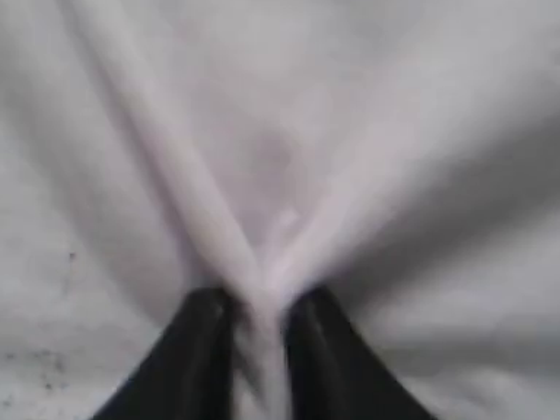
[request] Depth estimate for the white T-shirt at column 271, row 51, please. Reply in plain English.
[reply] The range from the camera to the white T-shirt at column 271, row 51 is 0.114 m.
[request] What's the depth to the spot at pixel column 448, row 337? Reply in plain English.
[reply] The distance between the camera and the spot at pixel column 448, row 337 comes out to 0.118 m.
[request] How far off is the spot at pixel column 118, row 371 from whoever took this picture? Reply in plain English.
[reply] The range from the camera to the spot at pixel column 118, row 371 is 0.123 m.
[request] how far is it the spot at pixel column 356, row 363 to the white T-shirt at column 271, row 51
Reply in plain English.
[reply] The white T-shirt at column 271, row 51 lies at a distance from the spot at pixel column 356, row 363 of about 0.051 m.
